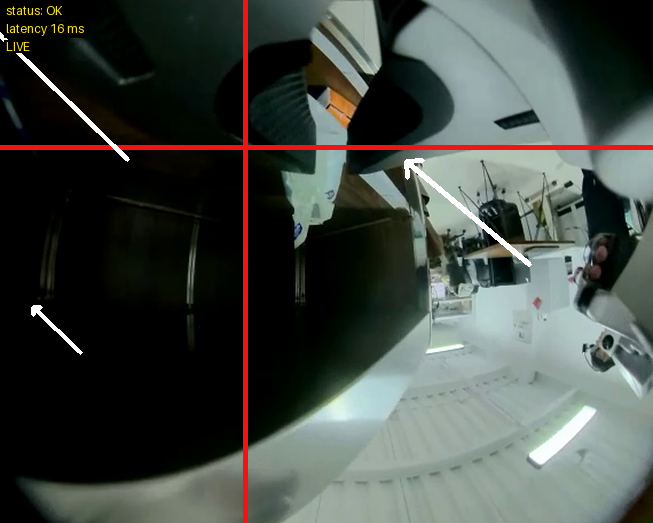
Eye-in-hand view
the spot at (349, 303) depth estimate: 19.1 inches.
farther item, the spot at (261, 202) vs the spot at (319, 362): The spot at (261, 202).
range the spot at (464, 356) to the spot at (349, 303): 177.0 inches.
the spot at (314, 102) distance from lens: 5.3 inches.
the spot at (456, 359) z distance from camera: 117.7 inches.
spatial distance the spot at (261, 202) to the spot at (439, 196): 76.9 inches.
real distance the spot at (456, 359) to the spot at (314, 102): 183.9 inches.
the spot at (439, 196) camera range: 63.5 inches.
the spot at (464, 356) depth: 119.7 inches.
